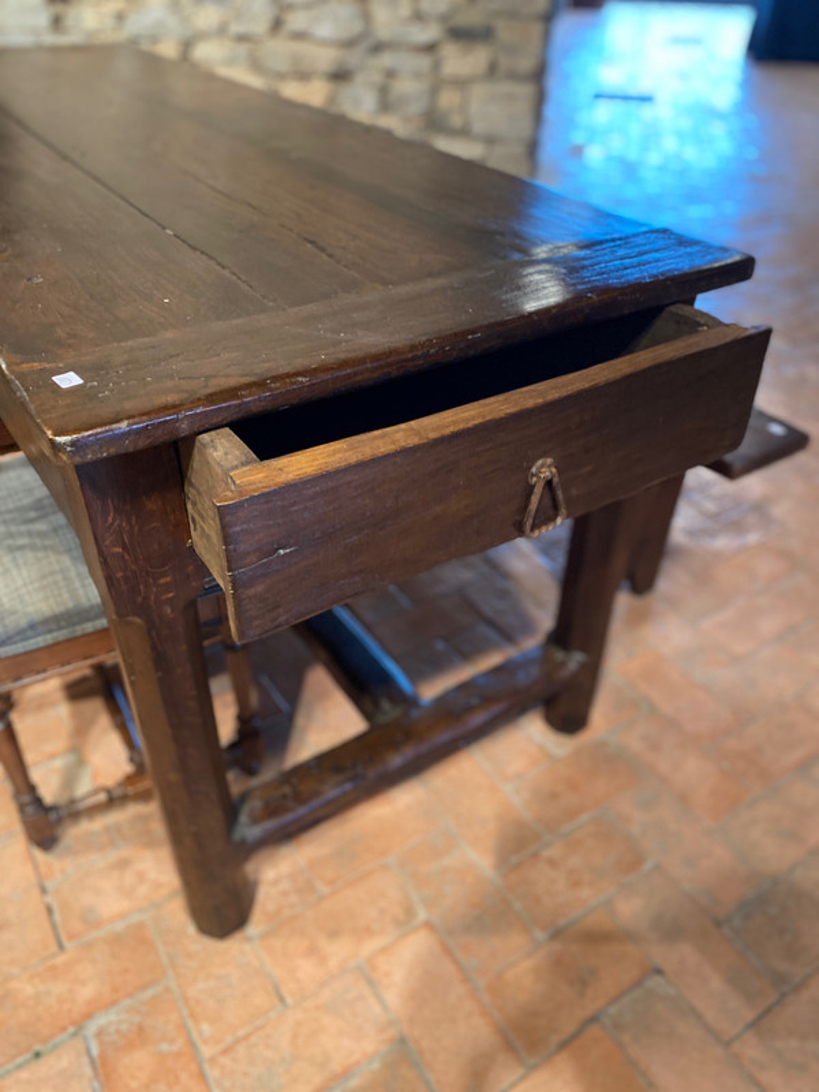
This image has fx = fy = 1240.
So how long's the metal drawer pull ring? roughly 72 mm
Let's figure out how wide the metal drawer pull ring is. roughly 33 mm
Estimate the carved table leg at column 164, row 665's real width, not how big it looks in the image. roughly 76 mm
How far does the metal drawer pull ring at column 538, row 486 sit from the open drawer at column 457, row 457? roughly 110 mm
